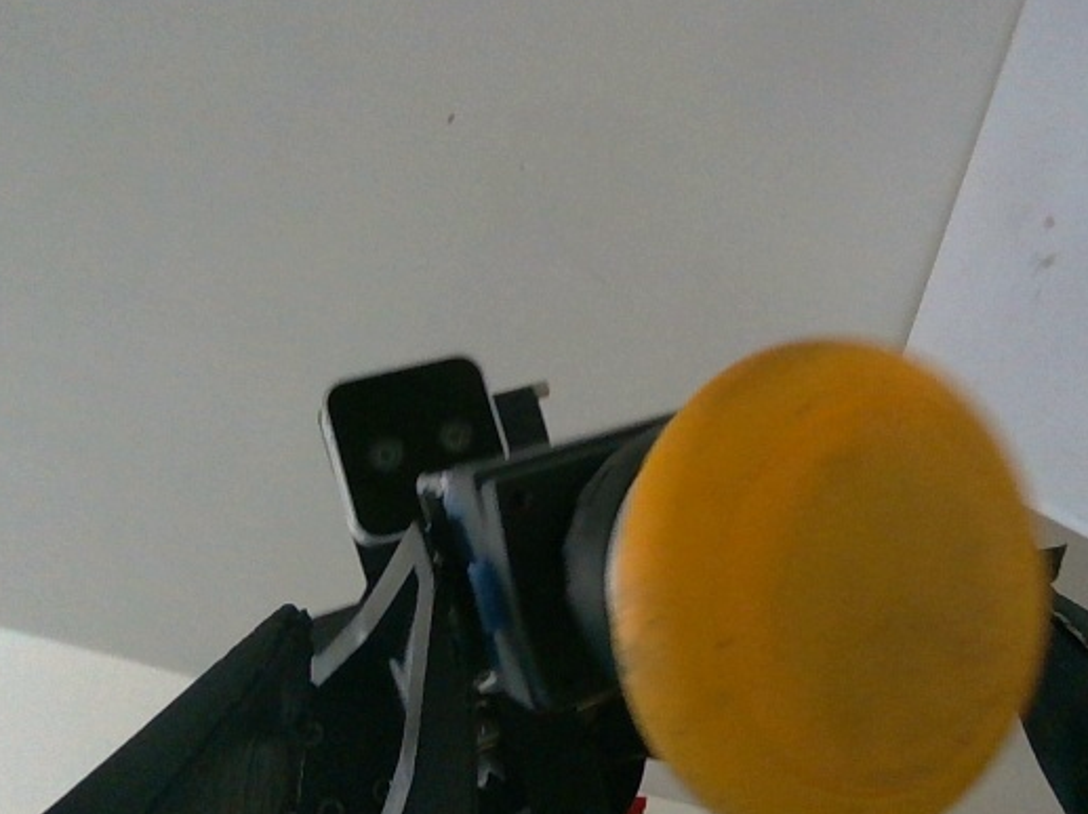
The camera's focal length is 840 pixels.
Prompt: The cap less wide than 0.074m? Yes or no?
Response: Yes

